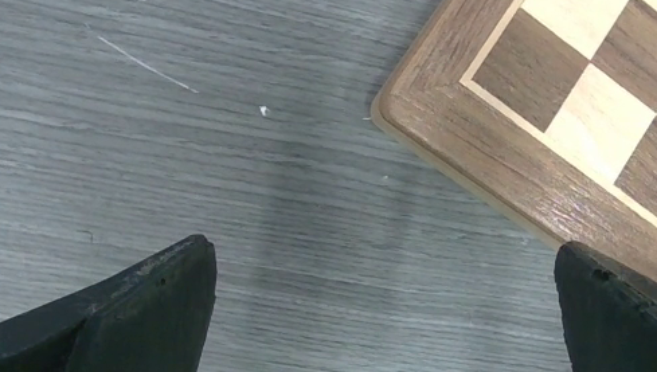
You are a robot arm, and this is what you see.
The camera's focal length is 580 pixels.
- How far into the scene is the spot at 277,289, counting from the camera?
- 8.2 inches
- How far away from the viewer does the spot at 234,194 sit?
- 8.2 inches
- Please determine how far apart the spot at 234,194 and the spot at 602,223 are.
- 5.0 inches
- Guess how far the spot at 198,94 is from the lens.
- 8.1 inches
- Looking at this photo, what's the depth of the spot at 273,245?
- 8.2 inches
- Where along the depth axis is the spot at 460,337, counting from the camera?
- 8.3 inches
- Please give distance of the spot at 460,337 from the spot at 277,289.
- 2.7 inches
